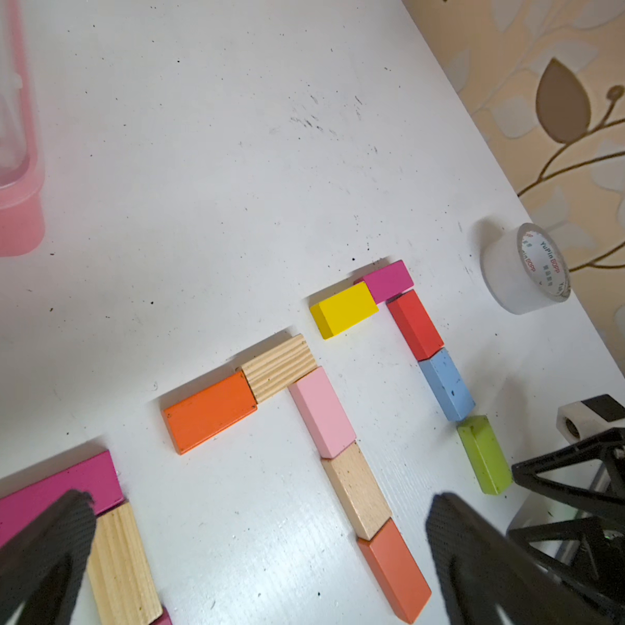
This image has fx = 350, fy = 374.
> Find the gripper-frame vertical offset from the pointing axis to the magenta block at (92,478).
79 millimeters down.
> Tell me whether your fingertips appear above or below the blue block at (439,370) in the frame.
Below.
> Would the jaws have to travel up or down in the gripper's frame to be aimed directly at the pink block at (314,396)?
Down.
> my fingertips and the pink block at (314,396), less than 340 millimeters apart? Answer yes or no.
Yes.
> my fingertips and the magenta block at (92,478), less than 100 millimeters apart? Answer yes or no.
No.
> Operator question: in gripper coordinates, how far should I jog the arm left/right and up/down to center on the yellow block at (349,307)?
77 millimeters right / 48 millimeters down.
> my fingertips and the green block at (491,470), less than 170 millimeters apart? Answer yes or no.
No.
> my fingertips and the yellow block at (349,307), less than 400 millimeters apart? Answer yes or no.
Yes.
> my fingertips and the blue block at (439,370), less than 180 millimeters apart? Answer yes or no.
No.
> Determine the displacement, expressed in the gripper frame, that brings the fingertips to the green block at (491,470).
214 millimeters right / 183 millimeters down / 166 millimeters forward.
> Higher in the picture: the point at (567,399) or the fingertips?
The point at (567,399).
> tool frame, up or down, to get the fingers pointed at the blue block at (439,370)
Down.
